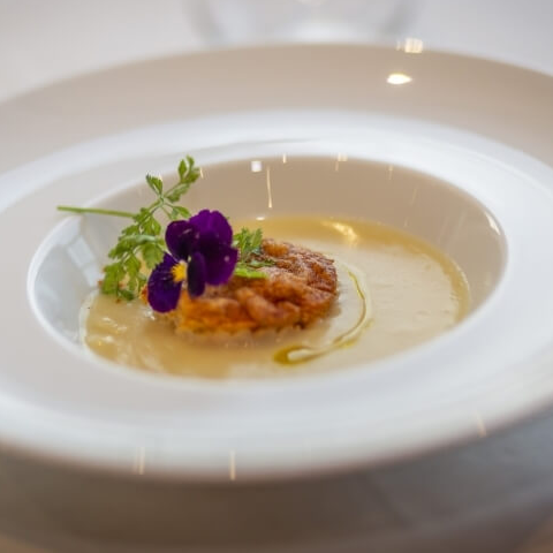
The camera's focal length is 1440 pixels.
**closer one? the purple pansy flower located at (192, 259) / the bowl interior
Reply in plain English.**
It looks like the purple pansy flower is nearer.

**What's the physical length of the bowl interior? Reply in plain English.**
About 14.2 centimeters, I think.

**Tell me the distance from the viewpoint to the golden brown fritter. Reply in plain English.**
Its depth is about 41.1 centimeters.

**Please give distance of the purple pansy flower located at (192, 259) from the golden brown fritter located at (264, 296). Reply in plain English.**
It comes to 2.3 centimeters.

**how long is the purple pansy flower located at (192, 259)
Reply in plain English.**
Estimated 3.3 centimeters.

